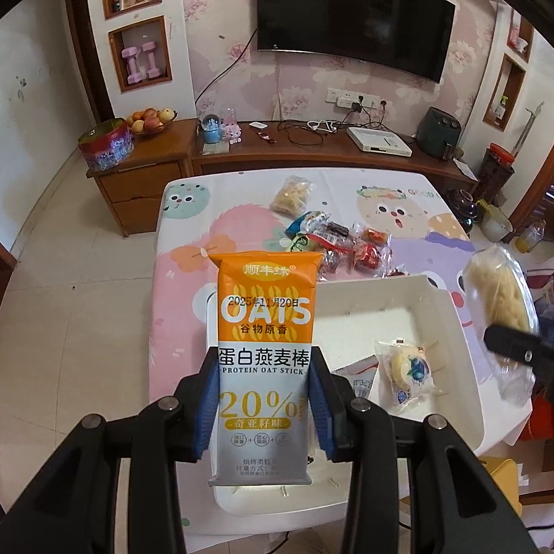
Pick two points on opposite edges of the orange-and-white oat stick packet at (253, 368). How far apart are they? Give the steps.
True size ≈ 3.7 cm
Edge pixels: (219, 368), (308, 368)
Apparent size = 308 - 219 = 89 px
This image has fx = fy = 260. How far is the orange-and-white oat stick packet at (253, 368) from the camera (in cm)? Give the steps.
Depth = focal length · true size / apparent size = 260 · 3.7 / 89 = 10.8 cm
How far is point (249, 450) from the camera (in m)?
0.096
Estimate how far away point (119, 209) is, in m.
1.149
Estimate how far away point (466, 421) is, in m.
0.223
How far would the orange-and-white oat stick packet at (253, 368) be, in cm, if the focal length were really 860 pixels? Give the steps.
Depth = focal length · true size / apparent size = 860 · 3.7 / 89 = 35.8 cm
